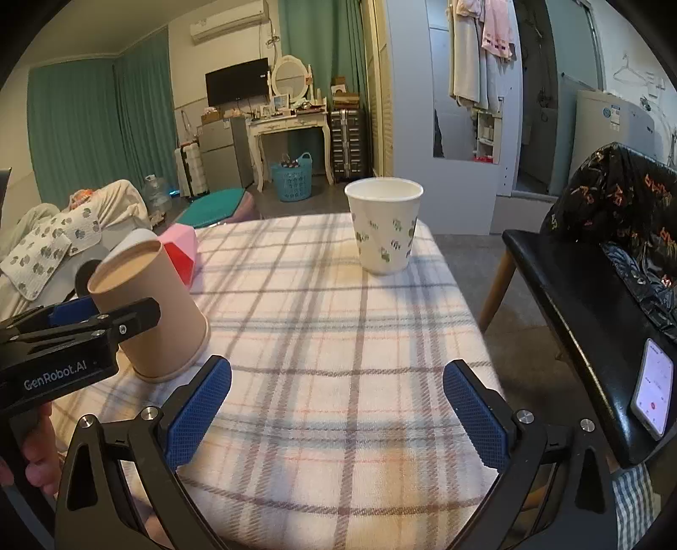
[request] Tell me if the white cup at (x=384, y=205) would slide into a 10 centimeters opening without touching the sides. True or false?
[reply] true
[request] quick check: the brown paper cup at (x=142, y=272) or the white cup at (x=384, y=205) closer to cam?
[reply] brown paper cup
